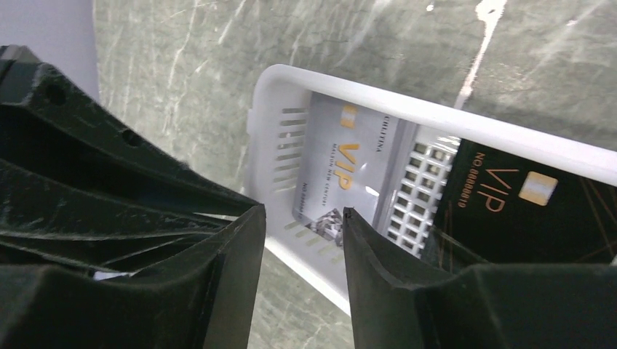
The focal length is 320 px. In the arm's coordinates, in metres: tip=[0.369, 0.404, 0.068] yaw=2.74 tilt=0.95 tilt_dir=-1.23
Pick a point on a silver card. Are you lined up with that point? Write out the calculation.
Silver card: pixel (342, 167)
Going straight down, the gripper lands at: (349, 196)
Gap right in the image ≈ -0.005 m
Gap up in the image ≈ 0.016 m
Image right, in the arm's axes = (cos(yaw), sin(yaw)) = (cos(2.74), sin(2.74)) = (-0.920, 0.391)
Image up, in the arm's axes = (-sin(yaw), cos(yaw)) = (-0.391, -0.920)
Move = gap right · image right + gap up · image up = -0.005 · (-0.920, 0.391) + 0.016 · (-0.391, -0.920) = (-0.002, -0.017) m
Goal = tip + move = (0.369, 0.404) + (-0.002, -0.017) = (0.367, 0.387) m
Distance to move = √((-0.002)² + (-0.017)²) = 0.017 m
Lined up (within 0.02 m)? 0.017 < 0.02, so yes
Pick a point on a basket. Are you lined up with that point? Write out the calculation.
Basket: pixel (436, 116)
Going straight down, the gripper lands at: (349, 196)
Gap right in the image ≈ 0.056 m
Gap up in the image ≈ 0.047 m
Image right, in the arm's axes = (cos(yaw), sin(yaw)) = (cos(2.74), sin(2.74)) = (-0.920, 0.391)
Image up, in the arm's axes = (-sin(yaw), cos(yaw)) = (-0.391, -0.920)
Move = gap right · image right + gap up · image up = 0.056 · (-0.920, 0.391) + 0.047 · (-0.391, -0.920) = (-0.070, -0.021) m
Goal = tip + move = (0.369, 0.404) + (-0.070, -0.021) = (0.299, 0.383) m
Distance to move = √((-0.070)² + (-0.021)²) = 0.073 m
Lined up (within 0.02 m)? 0.073 ≥ 0.02, so no
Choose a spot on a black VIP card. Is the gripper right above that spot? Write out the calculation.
Black VIP card: pixel (524, 196)
Going straight down, the gripper lands at: (349, 196)
Gap right in the image ≈ 0.080 m
Gap up in the image ≈ 0.014 m
Image right, in the arm's axes = (cos(yaw), sin(yaw)) = (cos(2.74), sin(2.74)) = (-0.920, 0.391)
Image up, in the arm's axes = (-sin(yaw), cos(yaw)) = (-0.391, -0.920)
Move = gap right · image right + gap up · image up = 0.080 · (-0.920, 0.391) + 0.014 · (-0.391, -0.920) = (-0.079, 0.018) m
Goal = tip + move = (0.369, 0.404) + (-0.079, 0.018) = (0.290, 0.422) m
Distance to move = √((-0.079)² + 0.018²) = 0.081 m
Lined up (within 0.02 m)? 0.081 ≥ 0.02, so no
